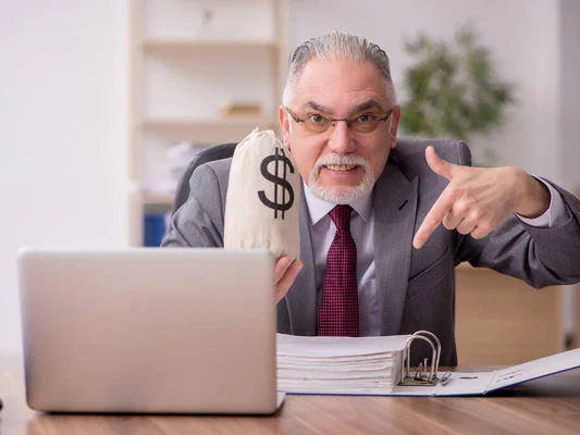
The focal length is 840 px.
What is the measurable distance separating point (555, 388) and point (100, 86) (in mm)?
3717

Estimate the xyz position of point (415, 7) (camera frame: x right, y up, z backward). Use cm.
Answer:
(71, 120, -480)

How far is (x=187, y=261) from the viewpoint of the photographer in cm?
111

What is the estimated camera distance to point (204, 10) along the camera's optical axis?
456 centimetres

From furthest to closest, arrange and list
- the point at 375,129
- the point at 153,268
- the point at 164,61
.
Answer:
1. the point at 164,61
2. the point at 375,129
3. the point at 153,268

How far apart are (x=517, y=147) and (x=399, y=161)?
3115 mm

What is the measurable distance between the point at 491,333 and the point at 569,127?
2.27 m

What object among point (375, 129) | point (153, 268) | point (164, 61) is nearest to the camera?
point (153, 268)

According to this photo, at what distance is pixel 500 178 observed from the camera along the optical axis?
147 centimetres

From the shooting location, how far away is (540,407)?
122cm

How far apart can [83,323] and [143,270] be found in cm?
11

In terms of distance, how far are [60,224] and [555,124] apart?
2.91 m

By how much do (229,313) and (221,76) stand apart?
3610mm

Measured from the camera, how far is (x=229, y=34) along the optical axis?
458 cm

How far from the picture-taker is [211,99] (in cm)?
458

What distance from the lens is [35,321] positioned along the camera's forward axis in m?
1.12

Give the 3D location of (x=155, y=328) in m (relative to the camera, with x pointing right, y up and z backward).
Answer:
(-0.18, -0.15, -1.11)

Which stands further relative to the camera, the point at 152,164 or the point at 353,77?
the point at 152,164

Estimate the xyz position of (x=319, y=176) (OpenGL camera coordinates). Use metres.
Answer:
(0.07, 0.09, -1.91)

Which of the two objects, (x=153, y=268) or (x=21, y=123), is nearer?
(x=153, y=268)

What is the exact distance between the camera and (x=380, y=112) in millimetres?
1891

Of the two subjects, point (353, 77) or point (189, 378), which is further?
point (353, 77)

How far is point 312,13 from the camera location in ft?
15.5
